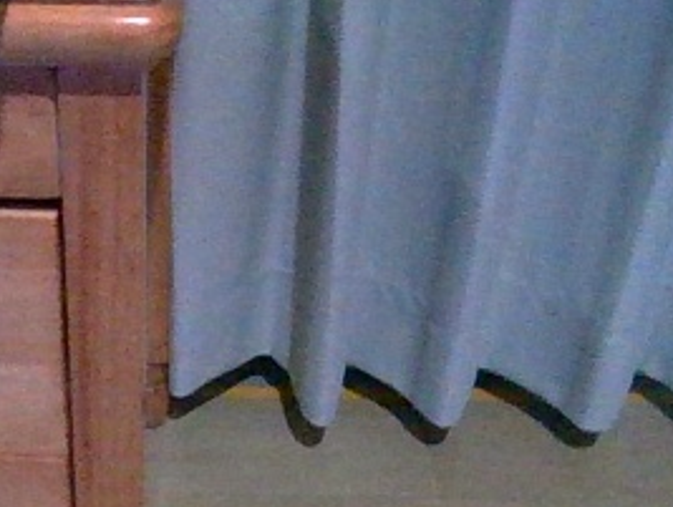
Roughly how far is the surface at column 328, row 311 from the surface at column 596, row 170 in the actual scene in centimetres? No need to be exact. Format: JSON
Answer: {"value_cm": 25}
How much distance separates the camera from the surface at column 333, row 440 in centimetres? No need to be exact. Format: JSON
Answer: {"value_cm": 100}
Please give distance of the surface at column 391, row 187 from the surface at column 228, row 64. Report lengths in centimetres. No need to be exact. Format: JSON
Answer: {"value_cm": 18}
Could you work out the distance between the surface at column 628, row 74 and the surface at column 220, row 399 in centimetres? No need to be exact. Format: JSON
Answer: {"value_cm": 49}
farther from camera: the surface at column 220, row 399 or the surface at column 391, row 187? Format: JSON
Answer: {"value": "surface at column 220, row 399"}
